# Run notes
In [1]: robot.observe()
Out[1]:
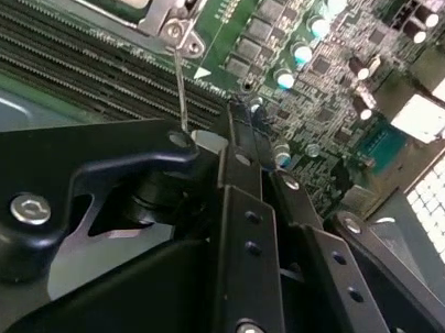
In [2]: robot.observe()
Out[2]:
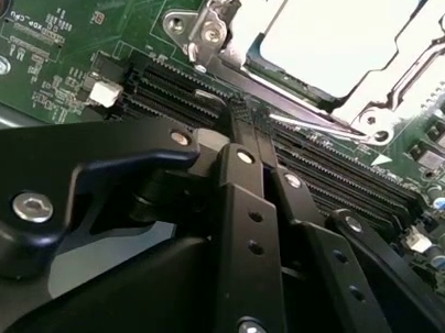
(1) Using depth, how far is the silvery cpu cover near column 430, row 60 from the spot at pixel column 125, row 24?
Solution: 0.110 metres
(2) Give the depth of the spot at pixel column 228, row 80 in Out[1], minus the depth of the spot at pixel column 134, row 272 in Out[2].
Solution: 0.140 metres
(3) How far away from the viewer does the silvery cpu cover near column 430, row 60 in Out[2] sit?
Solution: 0.158 metres
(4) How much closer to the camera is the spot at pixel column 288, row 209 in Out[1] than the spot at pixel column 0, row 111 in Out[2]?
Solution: 0.059 metres
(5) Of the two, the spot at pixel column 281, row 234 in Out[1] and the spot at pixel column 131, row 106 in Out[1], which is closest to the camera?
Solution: the spot at pixel column 281, row 234 in Out[1]
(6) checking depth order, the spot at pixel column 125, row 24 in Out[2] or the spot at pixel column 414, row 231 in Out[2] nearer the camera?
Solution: the spot at pixel column 125, row 24 in Out[2]
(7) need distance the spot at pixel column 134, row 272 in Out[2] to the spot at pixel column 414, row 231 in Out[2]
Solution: 0.154 metres
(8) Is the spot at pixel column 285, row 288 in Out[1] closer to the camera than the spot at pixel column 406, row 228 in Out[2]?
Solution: yes
